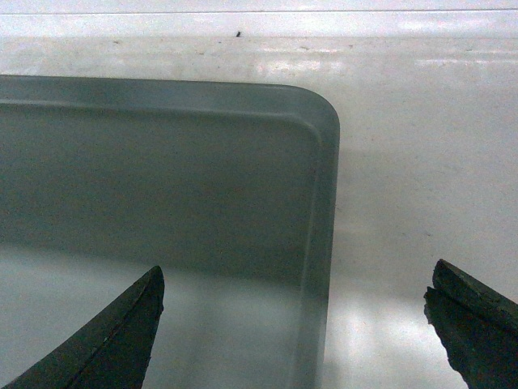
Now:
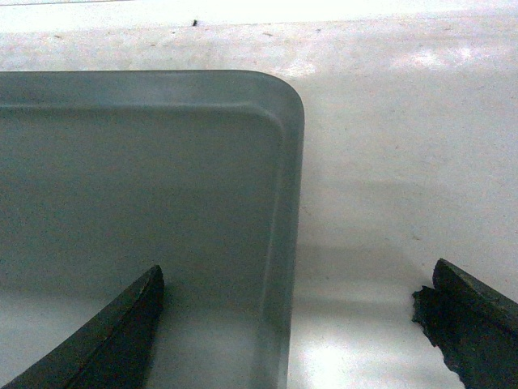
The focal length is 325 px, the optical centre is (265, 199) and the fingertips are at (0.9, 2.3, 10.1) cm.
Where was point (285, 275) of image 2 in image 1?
[321, 259]
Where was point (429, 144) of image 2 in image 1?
[444, 156]
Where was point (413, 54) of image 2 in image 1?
[436, 73]
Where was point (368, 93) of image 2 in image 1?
[393, 107]
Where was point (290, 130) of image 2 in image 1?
[326, 139]
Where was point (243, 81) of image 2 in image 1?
[286, 95]
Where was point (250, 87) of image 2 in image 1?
[292, 101]
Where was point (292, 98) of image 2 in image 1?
[329, 112]
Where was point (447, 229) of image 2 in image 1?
[456, 229]
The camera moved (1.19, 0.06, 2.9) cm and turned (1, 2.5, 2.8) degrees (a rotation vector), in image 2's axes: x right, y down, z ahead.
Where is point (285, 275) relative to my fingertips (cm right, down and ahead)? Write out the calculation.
Same point in image 1: (321, 259)
Lens distortion: small
Without the rotation = (321, 259) rotated by (-1, -2.5, -2.8) degrees = (310, 262)
Parallax in x = 310 − 285 = 25 px
Pixels from centre = 310 − 265 = 45 px
Depth = (focal length × move right − pixels from centre × move ahead) ÷ parallax = (325 × 1.19 − 45 × 2.9) ÷ 25 = (386.75 − 130.5) ÷ 25 = 256.25 ÷ 25 = 10.2 cm
Right of the camera = (x − centre x) × depth ÷ focal length = (285 − 265) × 10.2 ÷ 325 = 0.6 cm
Down from the camera = (y − centre y) × depth ÷ focal length = (275 − 199) × 10.2 ÷ 325 = 2.4 cm
Offset = (right, down, depth) − fingertips = (0.6, 2.4, 10.2) − (0.9, 2.3, 10.1) = (-0.3, 0.1, 0.1) cm
Between the fingers? yes
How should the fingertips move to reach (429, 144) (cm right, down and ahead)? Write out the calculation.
Same point in image 1: (444, 156)
Lens distortion: small
Without the rotation = (444, 156) rotated by (-1, -2.5, -2.8) degrees = (423, 155)
Parallax in y = 155 − 144 = 11 px
Pixels from centre = 155 − 199 = -44 px
Depth = (focal length × move down − pixels from centre × move ahead) ÷ parallax = (325 × 0.06 − (-44) × 2.9) ÷ 11 = (19.5 − (-127.6)) ÷ 11 = 147.1 ÷ 11 = 13.4 cm
Right of the camera = (x − centre x) × depth ÷ focal length = (429 − 265) × 13.4 ÷ 325 = 6.8 cm
Down from the camera = (y − centre y) × depth ÷ focal length = (144 − 199) × 13.4 ÷ 325 = -2.3 cm
Offset = (right, down, depth) − fingertips = (6.8, -2.3, 13.4) − (0.9, 2.3, 10.1) = (5.9, -4.6, 3.3) cm
Between the fingers? no
